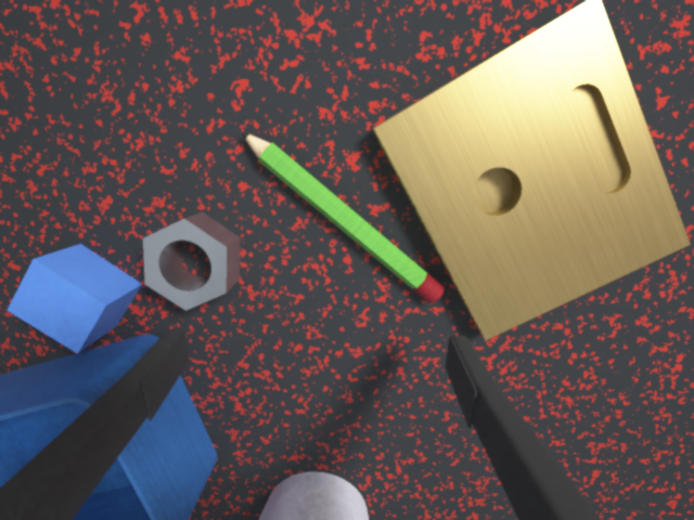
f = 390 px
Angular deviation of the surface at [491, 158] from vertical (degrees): 90
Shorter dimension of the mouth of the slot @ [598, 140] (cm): 1.6
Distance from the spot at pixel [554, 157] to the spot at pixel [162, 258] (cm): 18.1
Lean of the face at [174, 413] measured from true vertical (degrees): 0
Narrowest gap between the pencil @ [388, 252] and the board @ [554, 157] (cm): 0.5
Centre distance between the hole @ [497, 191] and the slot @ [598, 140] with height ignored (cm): 4.5
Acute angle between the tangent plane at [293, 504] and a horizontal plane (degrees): 81
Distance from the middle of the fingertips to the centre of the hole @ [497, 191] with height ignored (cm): 9.9
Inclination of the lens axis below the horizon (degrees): 74
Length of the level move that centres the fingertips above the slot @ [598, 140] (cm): 14.4
